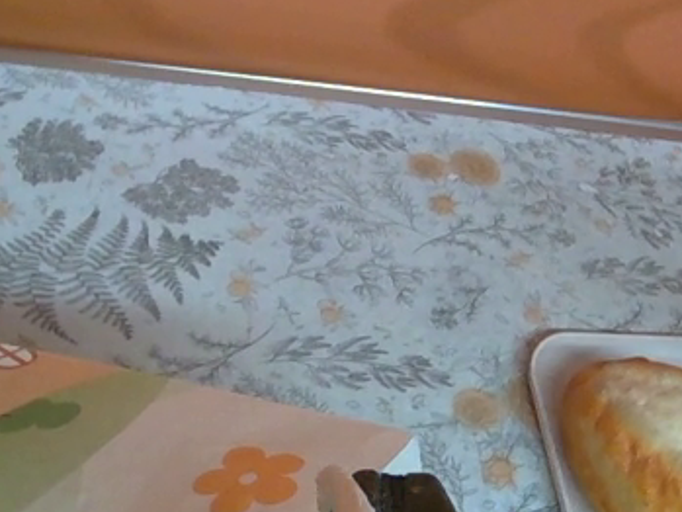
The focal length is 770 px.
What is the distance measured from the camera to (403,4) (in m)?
0.596

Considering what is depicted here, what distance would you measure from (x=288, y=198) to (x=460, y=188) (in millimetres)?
131

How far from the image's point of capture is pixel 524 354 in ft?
1.565

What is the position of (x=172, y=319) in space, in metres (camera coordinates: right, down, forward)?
(-0.097, 0.037, 0.446)

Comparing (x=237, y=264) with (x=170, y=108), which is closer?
(x=237, y=264)

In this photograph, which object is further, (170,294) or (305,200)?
(305,200)

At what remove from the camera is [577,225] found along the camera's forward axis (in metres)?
0.564

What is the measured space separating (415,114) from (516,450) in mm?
291

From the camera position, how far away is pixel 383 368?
1.482ft

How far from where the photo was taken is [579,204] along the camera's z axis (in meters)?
0.579

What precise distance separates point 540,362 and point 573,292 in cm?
7.4

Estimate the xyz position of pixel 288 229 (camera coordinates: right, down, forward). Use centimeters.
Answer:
(-3.4, -1.7, 50.7)

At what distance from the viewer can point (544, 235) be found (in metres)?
0.549

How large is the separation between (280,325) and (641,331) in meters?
0.245

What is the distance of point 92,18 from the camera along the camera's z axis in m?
0.582

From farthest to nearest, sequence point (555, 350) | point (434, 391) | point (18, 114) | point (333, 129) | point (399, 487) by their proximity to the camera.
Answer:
1. point (333, 129)
2. point (18, 114)
3. point (555, 350)
4. point (434, 391)
5. point (399, 487)

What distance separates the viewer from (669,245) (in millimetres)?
569

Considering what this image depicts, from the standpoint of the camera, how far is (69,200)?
48.7 centimetres

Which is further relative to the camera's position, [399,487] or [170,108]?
[170,108]

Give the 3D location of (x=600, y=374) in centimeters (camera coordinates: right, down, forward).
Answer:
(14.2, 6.5, 41.1)

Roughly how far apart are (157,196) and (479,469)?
0.265m

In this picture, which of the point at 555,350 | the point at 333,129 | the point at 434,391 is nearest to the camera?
the point at 434,391

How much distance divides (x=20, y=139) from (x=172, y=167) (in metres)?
0.100
